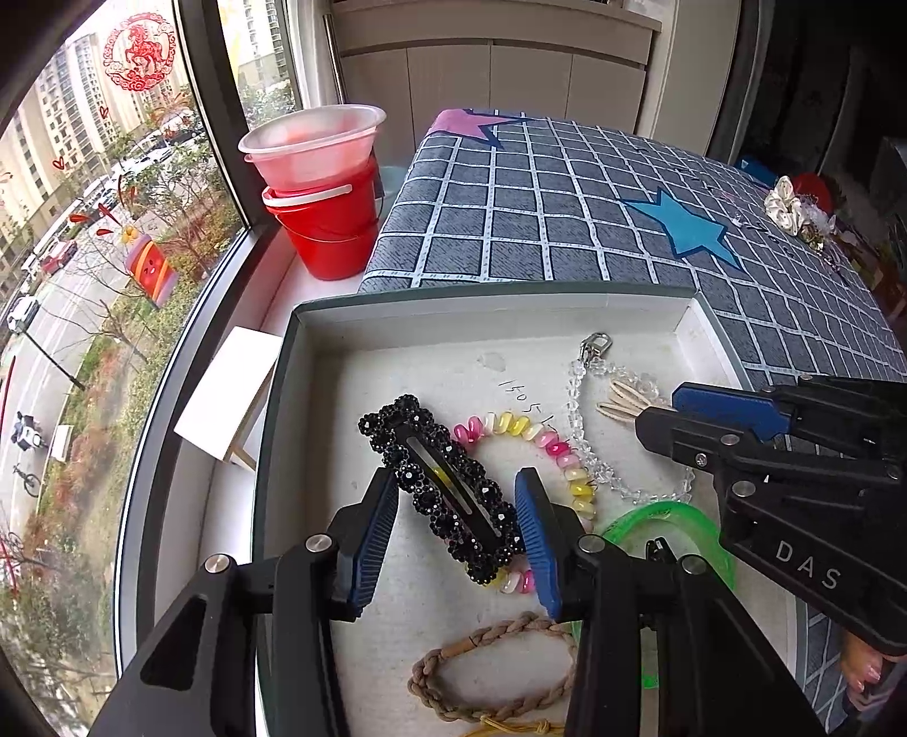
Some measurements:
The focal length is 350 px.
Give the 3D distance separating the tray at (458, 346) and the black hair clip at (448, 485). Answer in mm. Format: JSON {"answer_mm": 75}
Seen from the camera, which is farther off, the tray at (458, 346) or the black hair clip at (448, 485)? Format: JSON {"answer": "tray"}
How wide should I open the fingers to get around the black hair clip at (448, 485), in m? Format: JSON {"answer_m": 0.027}
